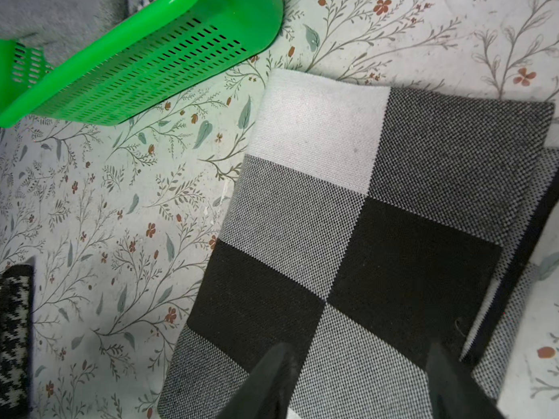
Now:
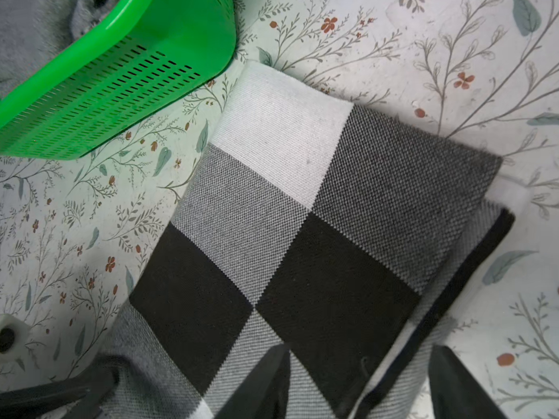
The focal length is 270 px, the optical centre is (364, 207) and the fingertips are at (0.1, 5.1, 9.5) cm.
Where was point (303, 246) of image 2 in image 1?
[366, 231]
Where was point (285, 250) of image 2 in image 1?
[347, 239]
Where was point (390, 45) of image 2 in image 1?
[448, 33]
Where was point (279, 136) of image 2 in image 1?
[319, 132]
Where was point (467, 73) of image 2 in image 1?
[528, 69]
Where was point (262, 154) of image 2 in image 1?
[304, 153]
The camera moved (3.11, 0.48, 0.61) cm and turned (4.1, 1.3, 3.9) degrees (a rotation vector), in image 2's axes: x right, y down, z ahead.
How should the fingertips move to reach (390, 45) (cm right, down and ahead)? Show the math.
Match in image 1: (448, 33)
Lens distortion: small
With the camera's turn undone = (448, 33) rotated by (-4.1, -1.3, -3.9) degrees = (427, 55)
Disparity in x = 427 - 390 = 37 px
Pixels from centre = 427 - 364 = 63 px
Depth = (focal length * move right - pixels from centre * move ahead) / disparity = (270 * 3.11 - 63 * 0.61) / 37 = (839.7 - 38.43) / 37 = 801.27 / 37 = 21.7 cm
Right of the camera ≈ 2.2 cm
Down from the camera ≈ -12.2 cm
Offset = (right, down, depth) - fingertips = (2.2, -12.2, 21.7) - (0.1, 5.1, 9.5) = (2.1, -17.3, 12.2) cm
If I closed now, would that point be between the fingertips? no
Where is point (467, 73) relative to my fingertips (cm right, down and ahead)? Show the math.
Match in image 1: (528, 69)
Lens distortion: small
With the camera's turn undone = (528, 69) rotated by (-4.1, -1.3, -3.9) degrees = (506, 84)
Disparity in x = 506 - 467 = 39 px
Pixels from centre = 506 - 364 = 142 px
Depth = (focal length * move right - pixels from centre * move ahead) / disparity = (270 * 3.11 - 142 * 0.61) / 39 = (839.7 - 86.62) / 39 = 753.08 / 39 = 19.3 cm
Right of the camera ≈ 7.4 cm
Down from the camera ≈ -8.9 cm
Offset = (right, down, depth) - fingertips = (7.4, -8.9, 19.3) - (0.1, 5.1, 9.5) = (7.3, -14.0, 9.8) cm
If I closed now, would that point be between the fingertips? no
